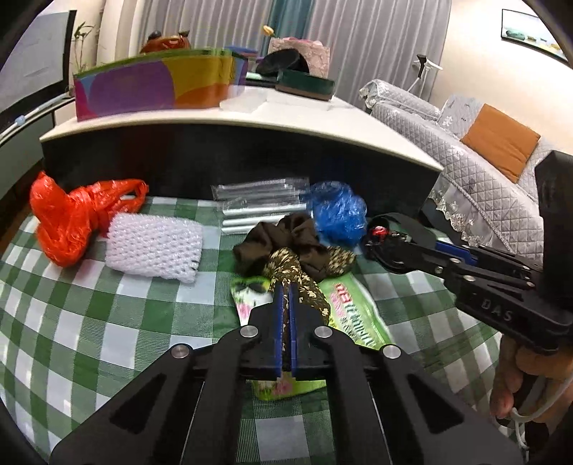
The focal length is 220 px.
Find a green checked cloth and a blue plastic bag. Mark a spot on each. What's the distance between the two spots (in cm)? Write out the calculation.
Green checked cloth: pixel (116, 334), depth ≈ 11.5 cm
Blue plastic bag: pixel (339, 212), depth ≈ 22.0 cm
Offset in the image plane ≈ 20.5 cm
Depth offset = 22.0 − 11.5 = 10.5 cm
Distance = √(offset in the image plane² + depth offset²) = √(20.5² + 10.5²) = 23.0 cm
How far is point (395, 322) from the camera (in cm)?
17.1
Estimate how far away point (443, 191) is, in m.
0.74
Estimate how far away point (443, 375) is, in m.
0.13
